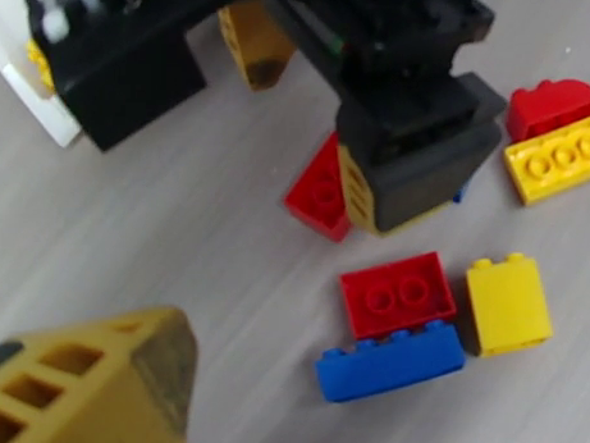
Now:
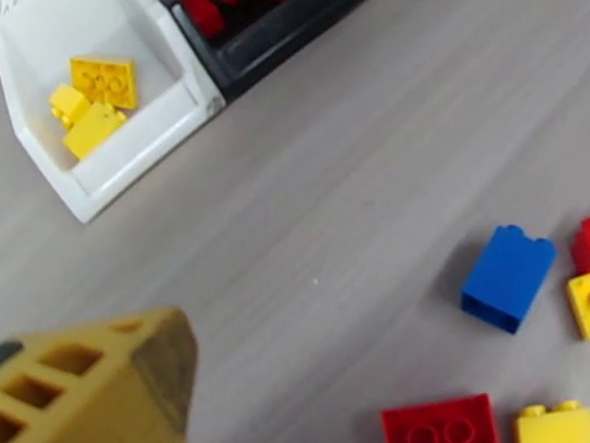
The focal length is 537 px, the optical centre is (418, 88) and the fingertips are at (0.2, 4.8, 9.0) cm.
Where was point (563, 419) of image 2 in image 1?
[510, 270]
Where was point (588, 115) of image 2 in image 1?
[515, 9]
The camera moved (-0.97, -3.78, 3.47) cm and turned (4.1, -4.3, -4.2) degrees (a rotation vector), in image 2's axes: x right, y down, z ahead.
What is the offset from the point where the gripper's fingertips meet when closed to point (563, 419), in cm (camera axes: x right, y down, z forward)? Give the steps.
Same point in image 1: (510, 270)
Lens distortion: too large to triangulate
Estimated depth ~ 18.4 cm
Right of the camera ~ 6.1 cm
Down from the camera ~ 13.9 cm
Offset = (right, down, depth) - fingertips = (6.1, 13.9, 18.4) - (0.2, 4.8, 9.0) = (5.9, 9.1, 9.4) cm
Between the fingers? no
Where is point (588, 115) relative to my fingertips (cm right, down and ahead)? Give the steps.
Same point in image 1: (515, 9)
Lens distortion: small
Without the rotation = (515, 9) rotated by (-4.1, 4.3, 4.2) degrees = (561, 56)
Shift in y = 56 - 115 = -59 px
Pixels from centre = 56 - 88 = -32 px
Depth = (focal length * move down - pixels from centre * move ahead) / shift = (537 * (-3.78) - (-32) * 3.47) / (-59) = (-2029.86 - (-111.04)) / (-59) = -1918.82 / (-59) = 32.5 cm
Right of the camera ~ 10.7 cm
Down from the camera ~ 1.7 cm
Offset = (right, down, depth) - fingertips = (10.7, 1.7, 32.5) - (0.2, 4.8, 9.0) = (10.5, -3.1, 23.5) cm
Between the fingers? no
